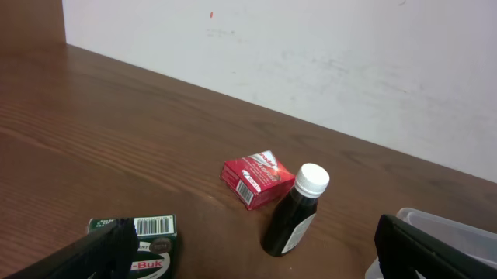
> Which is more compact in actual size, the red box at pixel x=256, y=177 or the white cap at pixel x=313, y=177?
the white cap
> Looking at the picture, would you say the bottle is left or right of the green box at pixel x=154, y=260?
right
> Given that the green box at pixel x=154, y=260 won't move, must the red box at pixel x=256, y=177 go left or right to reach it?
left
